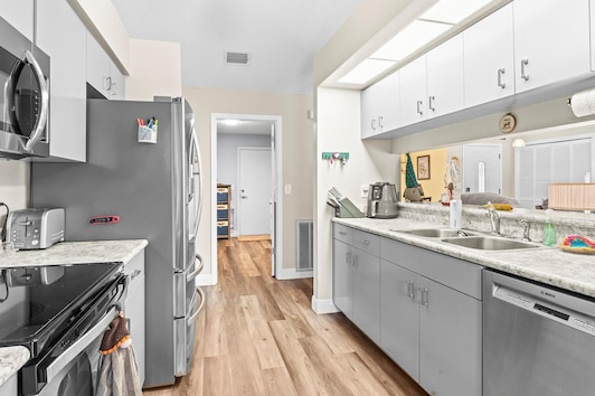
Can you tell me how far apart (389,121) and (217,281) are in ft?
9.67

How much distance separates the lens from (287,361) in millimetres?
2442

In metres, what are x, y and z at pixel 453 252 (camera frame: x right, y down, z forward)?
(0.74, 0.26, 1.66)

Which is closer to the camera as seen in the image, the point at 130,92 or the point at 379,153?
the point at 130,92

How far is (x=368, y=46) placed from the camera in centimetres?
241

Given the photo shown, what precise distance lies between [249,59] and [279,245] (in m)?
2.34

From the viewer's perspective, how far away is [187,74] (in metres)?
4.00

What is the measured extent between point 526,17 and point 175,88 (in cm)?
254

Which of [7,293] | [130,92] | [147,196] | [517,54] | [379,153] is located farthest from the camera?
[379,153]

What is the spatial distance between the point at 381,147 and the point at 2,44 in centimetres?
300

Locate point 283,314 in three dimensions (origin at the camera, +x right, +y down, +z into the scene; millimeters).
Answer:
(-134, 1109, 3358)

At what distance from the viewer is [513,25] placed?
1.79m

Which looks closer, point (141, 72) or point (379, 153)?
point (141, 72)

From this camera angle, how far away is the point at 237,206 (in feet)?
27.0

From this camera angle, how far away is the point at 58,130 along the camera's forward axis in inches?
63.0

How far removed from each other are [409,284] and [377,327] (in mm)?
571

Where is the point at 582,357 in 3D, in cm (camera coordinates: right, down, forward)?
(90, 50, 112)

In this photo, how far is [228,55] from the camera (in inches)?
137

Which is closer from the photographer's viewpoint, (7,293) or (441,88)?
(7,293)

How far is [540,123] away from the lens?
1964 mm

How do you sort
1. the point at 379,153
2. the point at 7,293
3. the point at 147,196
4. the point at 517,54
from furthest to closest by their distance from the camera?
the point at 379,153 → the point at 147,196 → the point at 517,54 → the point at 7,293

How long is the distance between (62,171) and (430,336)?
2.23 m

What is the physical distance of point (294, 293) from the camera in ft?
13.2
